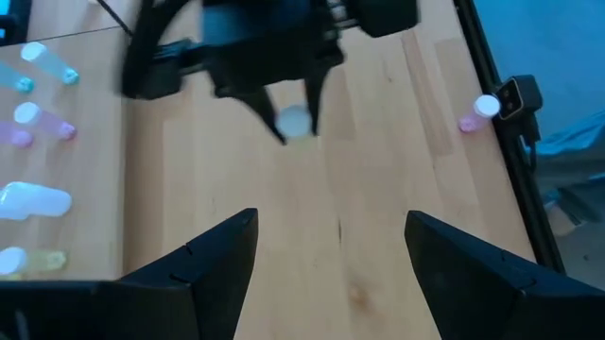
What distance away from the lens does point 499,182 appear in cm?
40.3

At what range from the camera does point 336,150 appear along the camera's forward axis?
430 millimetres

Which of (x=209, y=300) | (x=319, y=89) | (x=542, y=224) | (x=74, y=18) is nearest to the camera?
(x=209, y=300)

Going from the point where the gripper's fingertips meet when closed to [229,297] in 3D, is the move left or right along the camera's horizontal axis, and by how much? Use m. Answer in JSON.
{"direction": "left", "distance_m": 0.029}

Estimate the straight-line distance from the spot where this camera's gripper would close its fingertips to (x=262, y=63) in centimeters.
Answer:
8.8

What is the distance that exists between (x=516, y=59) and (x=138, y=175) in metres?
1.67

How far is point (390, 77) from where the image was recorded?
454 mm

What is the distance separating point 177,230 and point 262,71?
1.086 ft

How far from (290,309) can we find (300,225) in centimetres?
10.5

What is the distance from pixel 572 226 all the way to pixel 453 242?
1.43 meters

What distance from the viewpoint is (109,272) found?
0.36 metres

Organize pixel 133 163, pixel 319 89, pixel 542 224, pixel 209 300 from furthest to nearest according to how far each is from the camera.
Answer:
pixel 133 163 > pixel 542 224 > pixel 319 89 > pixel 209 300

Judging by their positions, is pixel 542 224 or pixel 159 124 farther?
pixel 159 124

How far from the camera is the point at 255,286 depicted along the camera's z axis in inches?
15.34

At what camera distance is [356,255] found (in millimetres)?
391

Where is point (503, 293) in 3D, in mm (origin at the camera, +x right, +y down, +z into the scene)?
(39, 24, 60)

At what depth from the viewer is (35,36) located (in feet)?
1.70

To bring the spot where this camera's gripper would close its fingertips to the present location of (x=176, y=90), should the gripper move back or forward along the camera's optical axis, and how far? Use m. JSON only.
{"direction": "forward", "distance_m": 0.094}

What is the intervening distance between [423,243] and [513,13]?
1.91 meters

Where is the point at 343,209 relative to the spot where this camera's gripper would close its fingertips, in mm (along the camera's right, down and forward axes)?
(41, 30, 298)

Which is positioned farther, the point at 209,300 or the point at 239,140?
the point at 239,140

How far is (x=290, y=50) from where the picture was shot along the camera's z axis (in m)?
0.14

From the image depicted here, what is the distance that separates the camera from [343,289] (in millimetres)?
381

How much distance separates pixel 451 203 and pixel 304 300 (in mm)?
227

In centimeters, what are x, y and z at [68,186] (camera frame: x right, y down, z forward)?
(-30.8, 1.8, 39.4)

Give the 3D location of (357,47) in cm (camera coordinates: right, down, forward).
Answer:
(8.1, -19.4, 47.2)

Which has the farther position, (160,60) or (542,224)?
(542,224)
